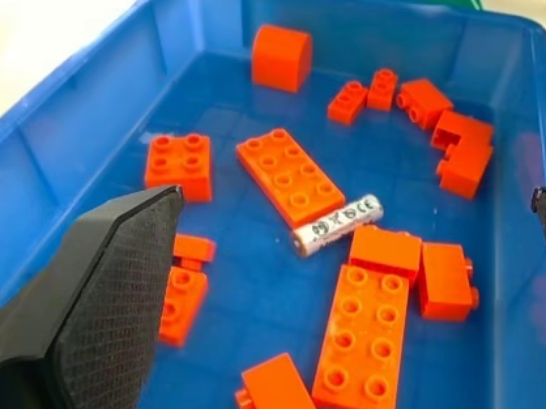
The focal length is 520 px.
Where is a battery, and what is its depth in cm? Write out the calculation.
Location: (316, 234)
Endpoints: (294, 246), (380, 203)
Apparent size = √((380 − 294)² + (246 − 203)²) = 96 px
True size ≈ 4.6 cm
Distance from the camera = focal length × true size ÷ apparent size = 520 × 4.6 ÷ 96 = 24.9 cm
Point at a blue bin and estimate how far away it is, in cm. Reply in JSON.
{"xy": [499, 397], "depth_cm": 19.1}
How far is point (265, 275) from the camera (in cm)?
23.0
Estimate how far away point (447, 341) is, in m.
0.211
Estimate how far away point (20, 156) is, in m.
0.215
